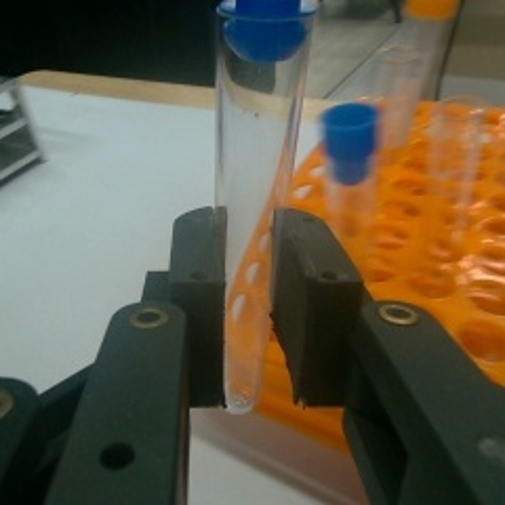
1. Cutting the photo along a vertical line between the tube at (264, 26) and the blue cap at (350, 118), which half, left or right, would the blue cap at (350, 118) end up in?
right
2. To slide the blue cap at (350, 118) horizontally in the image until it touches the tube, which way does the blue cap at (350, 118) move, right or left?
left
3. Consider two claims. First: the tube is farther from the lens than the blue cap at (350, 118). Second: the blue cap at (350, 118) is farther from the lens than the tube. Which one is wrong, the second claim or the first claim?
the first claim
